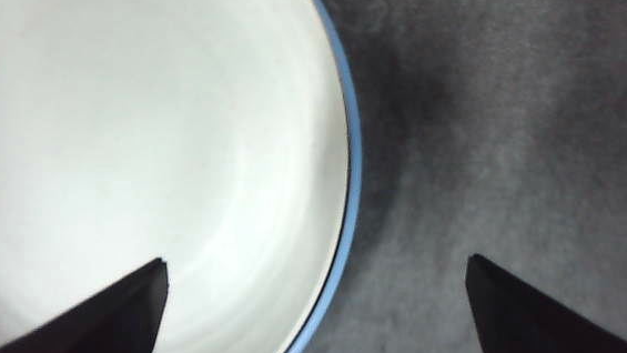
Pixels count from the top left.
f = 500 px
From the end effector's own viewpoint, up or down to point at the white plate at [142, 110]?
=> I'd say up.
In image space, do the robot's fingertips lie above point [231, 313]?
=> Yes.
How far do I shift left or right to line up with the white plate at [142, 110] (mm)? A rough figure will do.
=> Roughly 68 millimetres to the left.
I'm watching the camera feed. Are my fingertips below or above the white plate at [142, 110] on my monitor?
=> The fingertips appear below the white plate at [142, 110] in the photo.
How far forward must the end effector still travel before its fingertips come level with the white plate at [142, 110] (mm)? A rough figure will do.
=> It's 83 millimetres.
